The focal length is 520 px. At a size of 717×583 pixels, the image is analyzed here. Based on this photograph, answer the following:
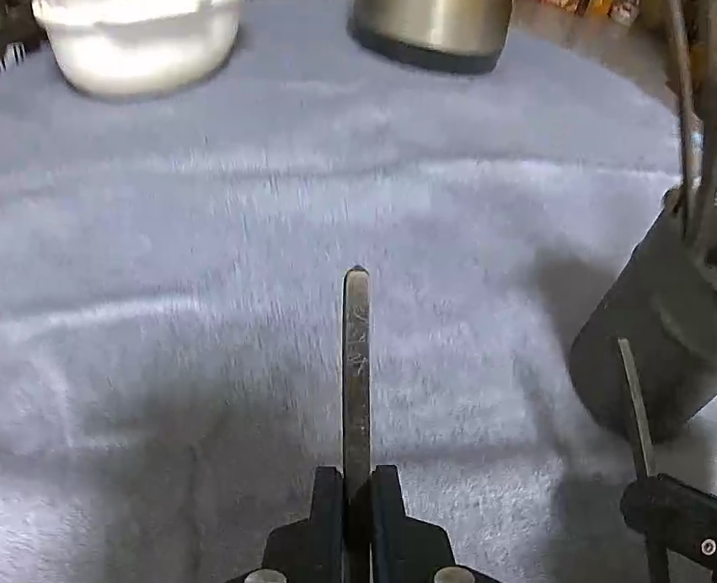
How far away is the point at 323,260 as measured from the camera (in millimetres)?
273

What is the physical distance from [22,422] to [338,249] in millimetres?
182

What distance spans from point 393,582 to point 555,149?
15.84 inches

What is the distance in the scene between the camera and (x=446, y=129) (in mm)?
390

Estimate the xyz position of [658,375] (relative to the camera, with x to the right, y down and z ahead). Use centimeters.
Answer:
(13.3, 3.4, 19.9)

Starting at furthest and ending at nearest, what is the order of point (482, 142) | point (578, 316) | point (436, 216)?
1. point (482, 142)
2. point (436, 216)
3. point (578, 316)

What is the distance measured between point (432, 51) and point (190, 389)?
389 millimetres

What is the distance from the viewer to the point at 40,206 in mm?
271

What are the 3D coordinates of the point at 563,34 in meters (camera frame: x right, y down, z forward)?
(1.264, -1.626, 2.766)

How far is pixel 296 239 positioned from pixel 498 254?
11.7 cm

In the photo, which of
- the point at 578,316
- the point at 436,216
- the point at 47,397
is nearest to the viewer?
the point at 47,397

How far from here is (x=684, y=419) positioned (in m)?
0.22

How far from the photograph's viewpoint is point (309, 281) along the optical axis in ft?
0.86

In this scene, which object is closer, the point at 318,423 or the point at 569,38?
the point at 318,423

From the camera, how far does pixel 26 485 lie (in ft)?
0.55

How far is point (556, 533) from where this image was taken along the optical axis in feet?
0.62

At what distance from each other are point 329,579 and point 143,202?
259 millimetres

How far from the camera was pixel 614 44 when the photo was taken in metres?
2.97

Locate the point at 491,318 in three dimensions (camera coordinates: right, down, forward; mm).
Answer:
(69, 14, 264)

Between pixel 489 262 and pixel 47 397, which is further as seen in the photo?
pixel 489 262

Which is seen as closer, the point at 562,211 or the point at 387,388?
the point at 387,388

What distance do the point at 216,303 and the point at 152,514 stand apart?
10.6 cm

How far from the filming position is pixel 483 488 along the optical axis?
0.20 meters
